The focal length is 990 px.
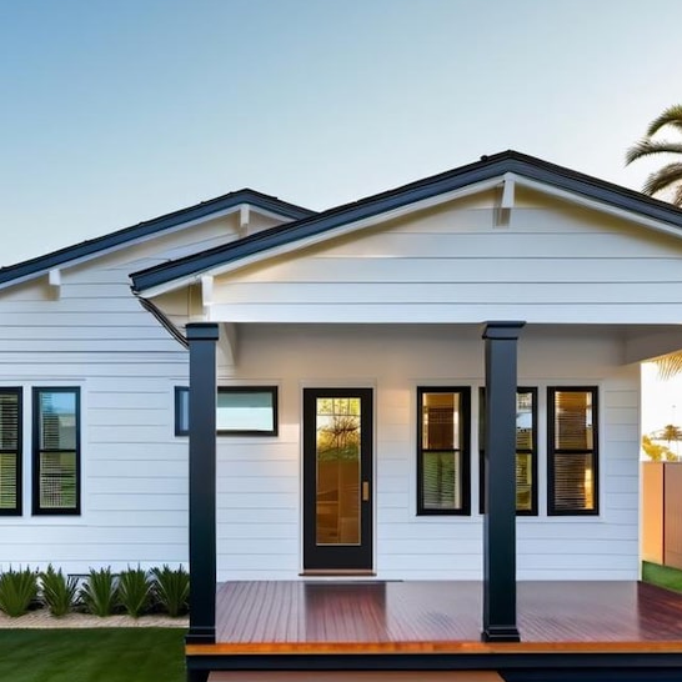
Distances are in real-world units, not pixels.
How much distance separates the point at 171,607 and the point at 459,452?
12.7ft

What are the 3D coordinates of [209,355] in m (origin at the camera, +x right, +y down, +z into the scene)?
(-1.11, 0.12, 8.24)

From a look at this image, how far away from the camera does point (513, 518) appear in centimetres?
824

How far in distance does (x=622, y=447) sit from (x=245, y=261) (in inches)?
247

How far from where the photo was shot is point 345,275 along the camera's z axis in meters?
8.36

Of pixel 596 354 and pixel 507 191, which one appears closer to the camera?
pixel 507 191

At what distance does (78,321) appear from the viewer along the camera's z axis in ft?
40.0

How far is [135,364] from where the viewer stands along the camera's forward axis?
12207mm

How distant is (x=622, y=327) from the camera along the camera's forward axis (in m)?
11.7

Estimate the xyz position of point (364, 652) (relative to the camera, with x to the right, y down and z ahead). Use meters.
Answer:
(0.18, 2.52, 8.09)

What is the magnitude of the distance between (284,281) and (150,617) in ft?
16.9

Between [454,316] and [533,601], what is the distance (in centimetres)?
375

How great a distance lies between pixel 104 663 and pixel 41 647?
1.08 meters

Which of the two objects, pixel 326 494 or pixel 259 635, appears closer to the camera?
pixel 259 635

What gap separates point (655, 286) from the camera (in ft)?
27.9

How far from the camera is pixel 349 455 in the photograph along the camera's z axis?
1213 cm

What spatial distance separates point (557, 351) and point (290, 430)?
135 inches

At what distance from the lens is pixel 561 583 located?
11.9m

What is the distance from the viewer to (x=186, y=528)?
1221 centimetres

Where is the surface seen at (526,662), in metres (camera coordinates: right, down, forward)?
(1.50, 2.61, 8.18)

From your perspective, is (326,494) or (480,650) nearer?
(480,650)
